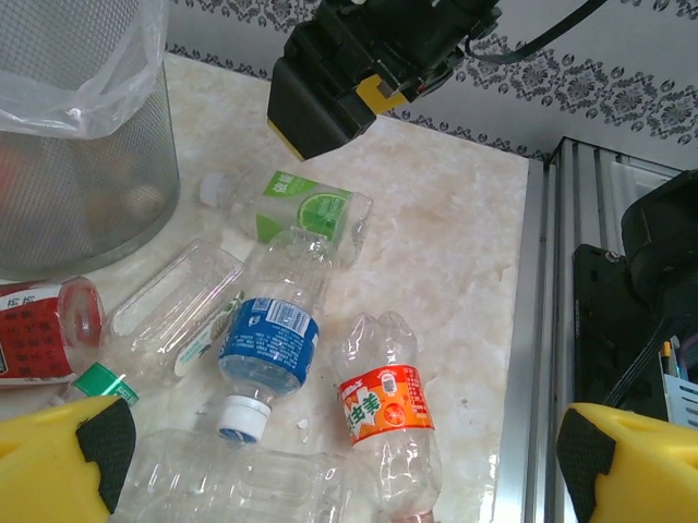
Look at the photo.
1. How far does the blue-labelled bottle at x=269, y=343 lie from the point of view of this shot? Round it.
approx. 0.28 metres
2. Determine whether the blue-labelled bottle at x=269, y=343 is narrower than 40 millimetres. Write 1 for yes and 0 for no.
0
